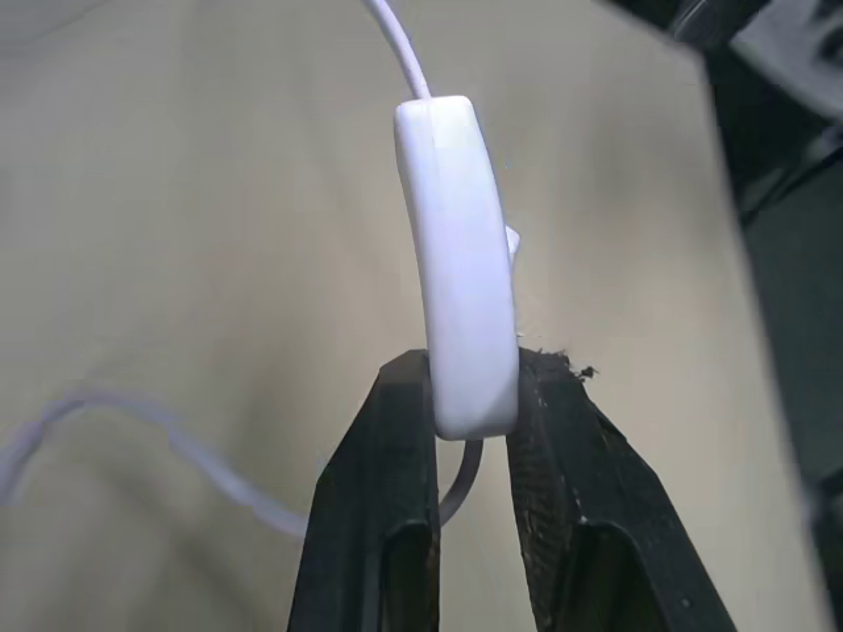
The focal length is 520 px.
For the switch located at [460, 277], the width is 1.4 cm.
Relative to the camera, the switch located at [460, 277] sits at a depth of 8.1 cm.
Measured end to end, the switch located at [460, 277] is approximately 5.5 cm.
